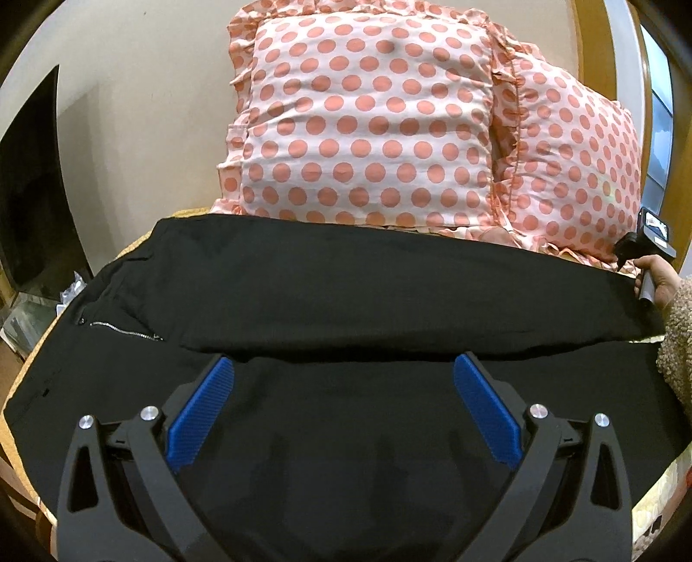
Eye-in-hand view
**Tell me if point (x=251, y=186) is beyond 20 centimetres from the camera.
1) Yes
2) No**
1

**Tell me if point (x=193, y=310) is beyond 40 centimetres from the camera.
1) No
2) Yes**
1

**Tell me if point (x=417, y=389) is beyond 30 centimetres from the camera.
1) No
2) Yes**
1

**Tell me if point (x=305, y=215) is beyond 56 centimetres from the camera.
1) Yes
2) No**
2

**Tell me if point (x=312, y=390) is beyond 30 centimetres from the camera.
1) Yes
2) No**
2

